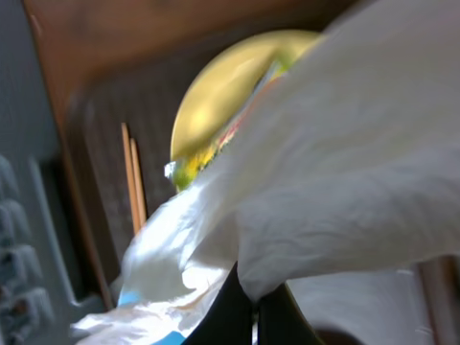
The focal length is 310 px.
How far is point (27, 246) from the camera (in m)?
0.270
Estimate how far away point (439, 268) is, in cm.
24.6
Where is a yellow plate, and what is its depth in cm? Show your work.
Pixel: (222, 85)
Edge pixels: (172, 134), (287, 30)
Apparent span = sqrt((287 - 172)^2 + (134 - 30)^2) = 155 px
Physical span ≈ 12.8 cm
Distance = focal length * physical span / apparent span = 310 * 12.8 / 155 = 25.6 cm
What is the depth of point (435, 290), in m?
0.249
